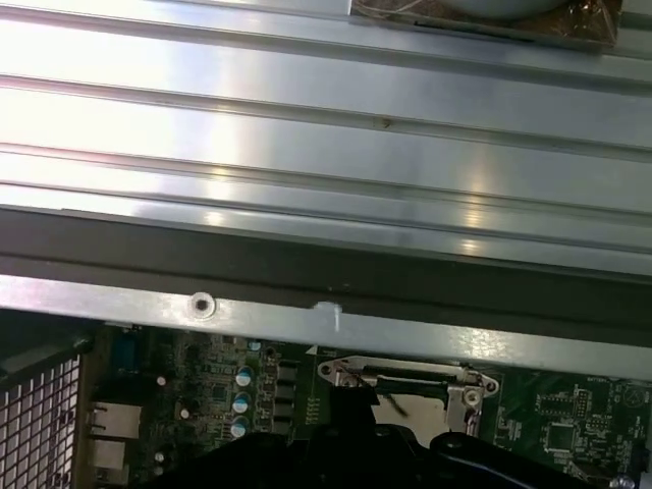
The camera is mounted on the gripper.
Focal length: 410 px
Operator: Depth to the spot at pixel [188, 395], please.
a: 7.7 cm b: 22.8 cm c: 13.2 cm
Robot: b
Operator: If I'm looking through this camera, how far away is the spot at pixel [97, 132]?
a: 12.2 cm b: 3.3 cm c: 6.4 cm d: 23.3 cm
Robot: d
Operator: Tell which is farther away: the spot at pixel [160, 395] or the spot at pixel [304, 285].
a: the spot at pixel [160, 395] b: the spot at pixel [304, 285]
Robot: a
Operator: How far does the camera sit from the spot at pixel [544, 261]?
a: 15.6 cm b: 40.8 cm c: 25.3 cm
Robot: c
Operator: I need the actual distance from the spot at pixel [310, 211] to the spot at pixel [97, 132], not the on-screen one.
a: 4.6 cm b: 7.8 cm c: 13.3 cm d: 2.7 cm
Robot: c
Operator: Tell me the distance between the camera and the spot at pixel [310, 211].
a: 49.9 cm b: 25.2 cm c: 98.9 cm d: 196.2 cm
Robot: b
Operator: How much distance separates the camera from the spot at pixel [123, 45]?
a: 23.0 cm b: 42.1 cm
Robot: a
